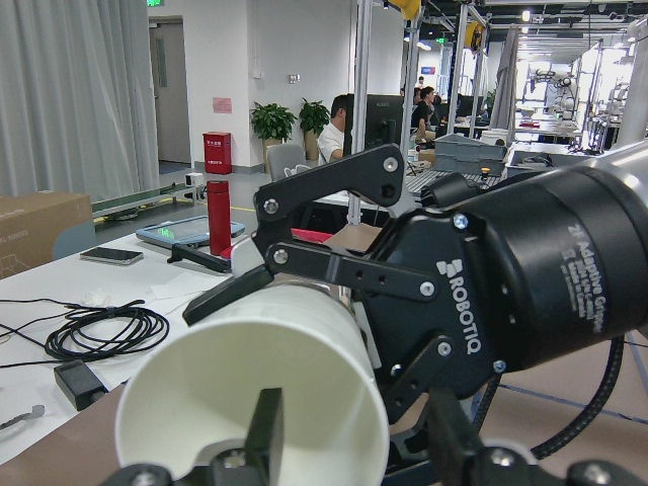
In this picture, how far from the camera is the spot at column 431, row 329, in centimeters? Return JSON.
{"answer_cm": 18.9}
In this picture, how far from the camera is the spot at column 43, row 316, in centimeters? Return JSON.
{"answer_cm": 101.2}
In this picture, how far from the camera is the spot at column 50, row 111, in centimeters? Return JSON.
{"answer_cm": 358.9}
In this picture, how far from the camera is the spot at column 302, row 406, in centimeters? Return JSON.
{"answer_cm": 19.1}
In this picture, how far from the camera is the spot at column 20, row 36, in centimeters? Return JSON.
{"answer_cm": 331.6}
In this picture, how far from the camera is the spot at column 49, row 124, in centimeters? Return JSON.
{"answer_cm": 360.2}
